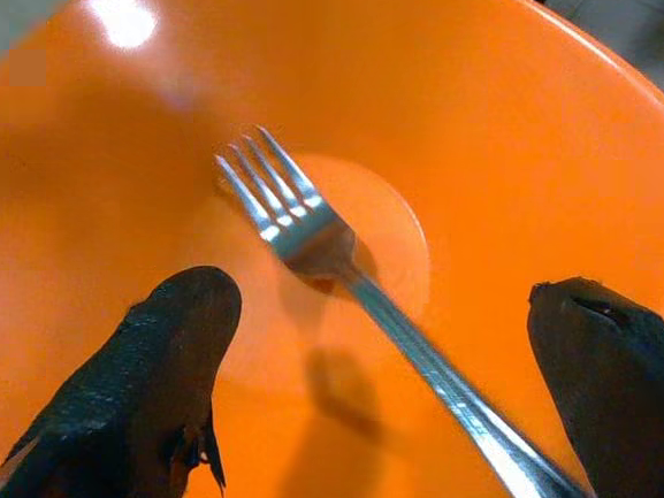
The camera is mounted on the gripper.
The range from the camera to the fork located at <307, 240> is 0.17 m.
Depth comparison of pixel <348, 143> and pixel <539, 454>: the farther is pixel <348, 143>.
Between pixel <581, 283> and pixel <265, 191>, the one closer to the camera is pixel <581, 283>.
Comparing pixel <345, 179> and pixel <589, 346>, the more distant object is pixel <345, 179>.
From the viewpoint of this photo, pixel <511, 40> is 0.15 m away.
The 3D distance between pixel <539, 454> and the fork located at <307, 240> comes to 0.10 m.
